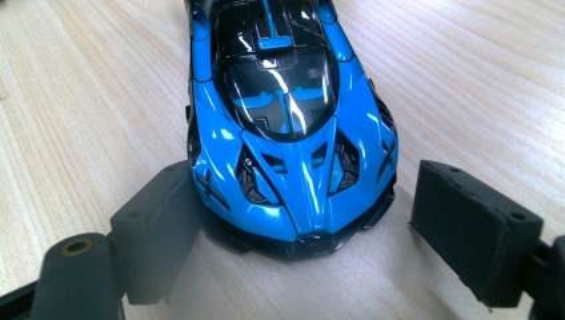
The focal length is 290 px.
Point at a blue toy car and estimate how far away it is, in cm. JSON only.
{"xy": [293, 136], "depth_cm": 9.1}
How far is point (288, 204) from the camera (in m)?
0.084
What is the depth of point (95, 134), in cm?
12.1
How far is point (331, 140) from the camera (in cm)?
9.1
